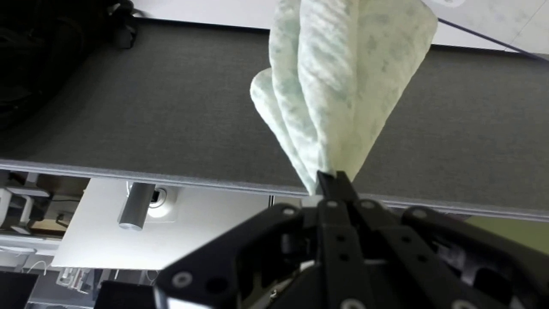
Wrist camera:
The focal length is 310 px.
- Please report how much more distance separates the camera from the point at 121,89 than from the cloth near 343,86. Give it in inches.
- 19.9 inches
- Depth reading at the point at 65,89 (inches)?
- 26.4 inches
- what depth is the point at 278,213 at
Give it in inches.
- 4.6 inches
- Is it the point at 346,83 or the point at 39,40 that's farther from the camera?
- the point at 39,40
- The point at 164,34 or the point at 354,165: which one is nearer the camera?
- the point at 354,165
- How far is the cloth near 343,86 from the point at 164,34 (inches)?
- 28.7 inches
